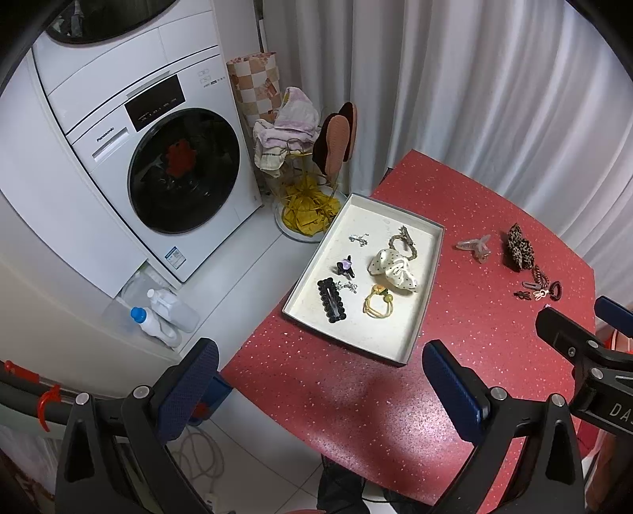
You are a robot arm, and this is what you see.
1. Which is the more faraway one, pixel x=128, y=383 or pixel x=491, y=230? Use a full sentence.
In this photo, of pixel x=128, y=383 and pixel x=491, y=230, the more distant one is pixel x=128, y=383.
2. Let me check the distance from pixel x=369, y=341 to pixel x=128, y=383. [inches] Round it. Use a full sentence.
A straight line from pixel x=369, y=341 to pixel x=128, y=383 would be 32in long.
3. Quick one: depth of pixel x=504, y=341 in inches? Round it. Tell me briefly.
The picture puts pixel x=504, y=341 at a depth of 14in.
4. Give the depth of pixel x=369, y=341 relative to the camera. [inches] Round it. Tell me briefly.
The depth of pixel x=369, y=341 is 15in.
